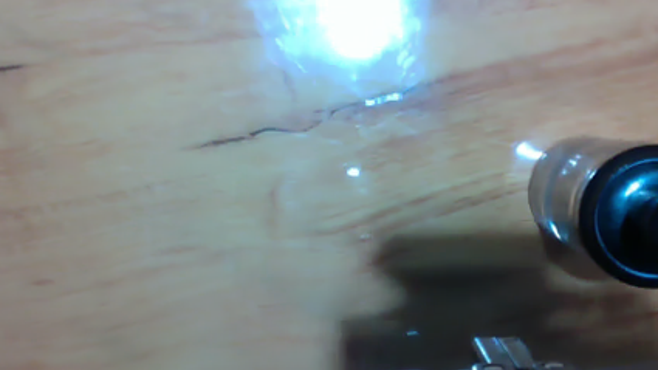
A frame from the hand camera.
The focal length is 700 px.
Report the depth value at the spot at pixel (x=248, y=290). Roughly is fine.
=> 0.43 metres.
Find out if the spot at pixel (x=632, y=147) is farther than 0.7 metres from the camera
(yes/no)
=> No.
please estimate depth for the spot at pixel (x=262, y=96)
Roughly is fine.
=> 0.42 metres.
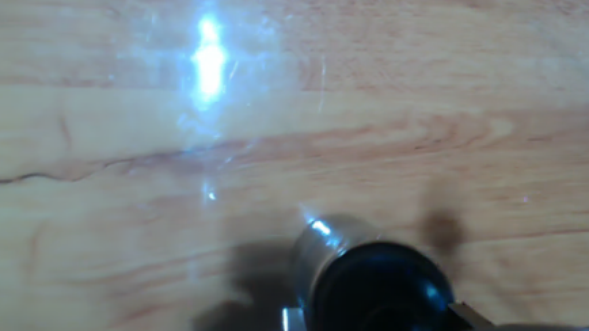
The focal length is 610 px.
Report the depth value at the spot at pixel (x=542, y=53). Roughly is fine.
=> 0.40 metres.
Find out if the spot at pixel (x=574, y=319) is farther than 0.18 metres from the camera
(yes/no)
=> Yes.
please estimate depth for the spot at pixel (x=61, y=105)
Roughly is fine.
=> 0.36 metres.
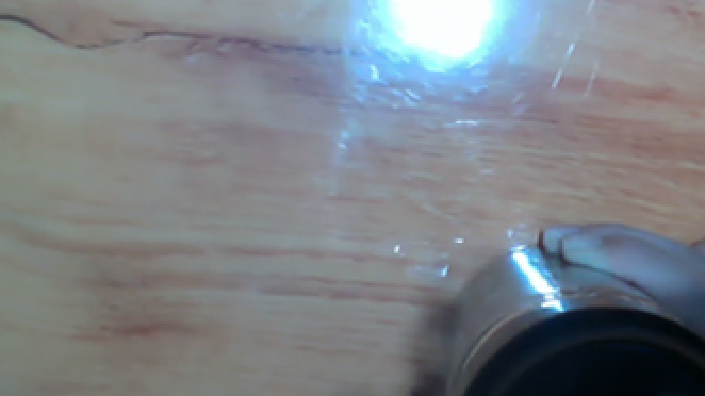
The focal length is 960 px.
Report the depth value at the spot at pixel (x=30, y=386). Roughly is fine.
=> 0.32 metres.
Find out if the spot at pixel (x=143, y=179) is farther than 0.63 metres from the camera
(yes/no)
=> No.
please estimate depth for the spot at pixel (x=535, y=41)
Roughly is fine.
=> 0.30 metres.
